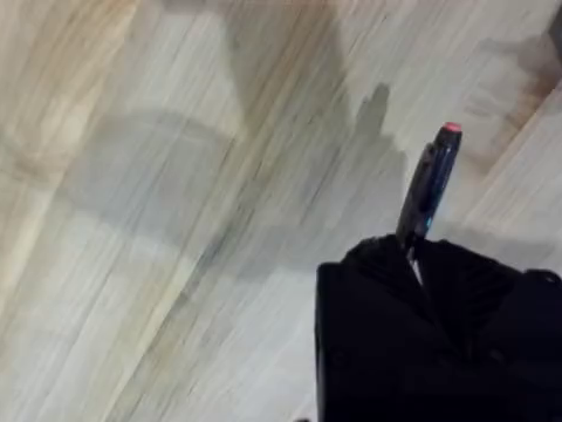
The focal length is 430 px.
Looking through the camera, the table seen at (114, 236) is about 27 cm away.
From the lens, the point at (187, 293) is about 29 cm away.
Taking depth into account, the table seen at (114, 236) and the point at (187, 293) are 6 cm apart.
The camera is separated from the point at (185, 135) by 25 cm.
The point at (420, 38) has a depth from the camera of 24 cm.
From the lens, the point at (84, 360) is about 31 cm away.
